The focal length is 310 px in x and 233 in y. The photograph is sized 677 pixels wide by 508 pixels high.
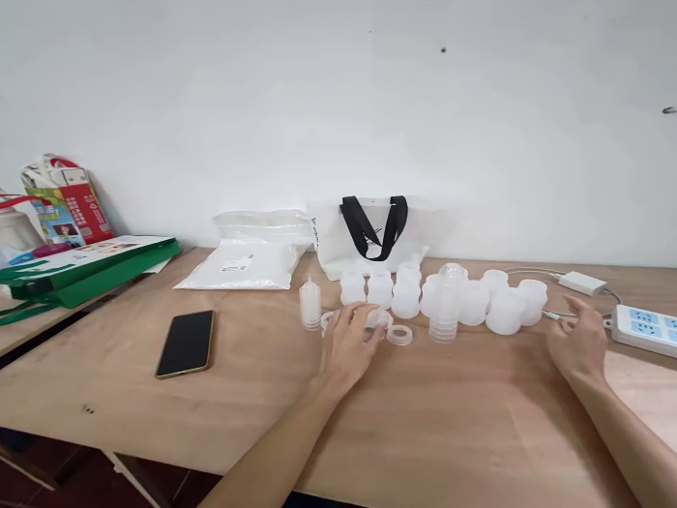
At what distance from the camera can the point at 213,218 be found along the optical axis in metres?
0.86

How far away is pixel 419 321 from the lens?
588 mm

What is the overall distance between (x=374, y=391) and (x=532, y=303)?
0.31 metres

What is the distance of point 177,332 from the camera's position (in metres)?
0.58

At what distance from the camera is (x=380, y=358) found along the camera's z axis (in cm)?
51.0

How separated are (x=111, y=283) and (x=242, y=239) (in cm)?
34.1

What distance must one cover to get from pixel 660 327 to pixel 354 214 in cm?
54.8

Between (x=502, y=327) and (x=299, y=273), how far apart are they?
1.498ft

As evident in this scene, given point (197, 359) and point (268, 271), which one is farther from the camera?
point (268, 271)

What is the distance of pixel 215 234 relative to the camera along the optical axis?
35.39 inches

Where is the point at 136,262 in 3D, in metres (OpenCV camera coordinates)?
(-0.547, 0.028, 0.826)

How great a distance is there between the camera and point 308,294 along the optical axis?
0.55m

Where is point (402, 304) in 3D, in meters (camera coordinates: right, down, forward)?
(0.119, 0.123, 0.597)

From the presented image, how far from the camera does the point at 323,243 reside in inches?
26.58

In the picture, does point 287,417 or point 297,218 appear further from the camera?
point 297,218

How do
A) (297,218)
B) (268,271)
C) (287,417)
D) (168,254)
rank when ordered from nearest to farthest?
(287,417) < (268,271) < (297,218) < (168,254)

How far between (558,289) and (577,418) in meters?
0.35

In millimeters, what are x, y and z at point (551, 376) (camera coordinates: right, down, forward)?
(300, 227, 469)

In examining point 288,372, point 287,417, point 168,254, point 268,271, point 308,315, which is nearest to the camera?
point 287,417

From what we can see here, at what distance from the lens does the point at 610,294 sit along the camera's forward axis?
25.89 inches

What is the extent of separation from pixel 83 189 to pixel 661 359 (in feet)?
4.34

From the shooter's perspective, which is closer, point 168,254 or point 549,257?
point 549,257

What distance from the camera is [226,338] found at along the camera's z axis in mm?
573
